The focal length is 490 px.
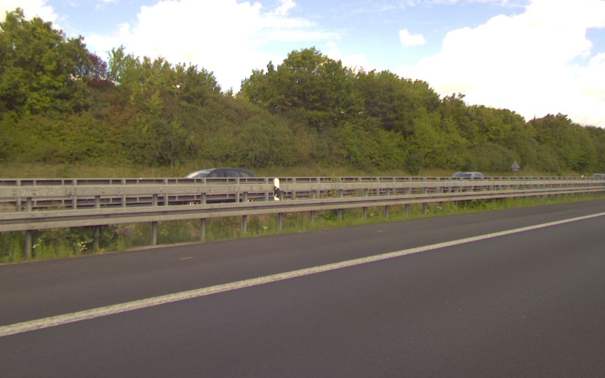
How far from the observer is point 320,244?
1010cm

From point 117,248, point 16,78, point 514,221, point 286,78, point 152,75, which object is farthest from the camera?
point 286,78

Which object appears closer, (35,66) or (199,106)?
(35,66)

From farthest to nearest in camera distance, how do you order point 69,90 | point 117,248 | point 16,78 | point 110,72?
point 110,72 > point 69,90 > point 16,78 > point 117,248

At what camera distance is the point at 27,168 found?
30.8m

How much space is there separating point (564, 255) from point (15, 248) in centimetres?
996

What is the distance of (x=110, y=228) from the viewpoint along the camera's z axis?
31.5ft

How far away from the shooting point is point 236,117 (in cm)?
4656

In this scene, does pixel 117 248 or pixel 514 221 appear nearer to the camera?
pixel 117 248

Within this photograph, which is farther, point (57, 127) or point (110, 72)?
point (110, 72)

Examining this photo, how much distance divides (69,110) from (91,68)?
4.70m

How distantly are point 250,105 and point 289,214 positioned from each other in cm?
3496

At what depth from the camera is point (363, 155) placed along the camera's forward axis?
5363 cm

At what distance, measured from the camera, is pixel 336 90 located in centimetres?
5714

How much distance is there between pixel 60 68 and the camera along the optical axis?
35.6 m

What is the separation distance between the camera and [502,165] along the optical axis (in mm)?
79138

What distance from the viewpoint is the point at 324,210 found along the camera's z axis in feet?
55.6

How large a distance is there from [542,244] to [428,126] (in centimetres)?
5371

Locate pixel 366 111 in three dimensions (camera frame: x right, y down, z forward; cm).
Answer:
(751, -896, 5977)

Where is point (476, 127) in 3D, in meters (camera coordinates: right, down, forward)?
(25.86, -8.99, 77.74)

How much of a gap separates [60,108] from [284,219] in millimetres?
27141

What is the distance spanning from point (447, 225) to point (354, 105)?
4295cm

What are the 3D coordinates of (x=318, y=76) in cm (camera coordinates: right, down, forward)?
(169, -1184, 5366)
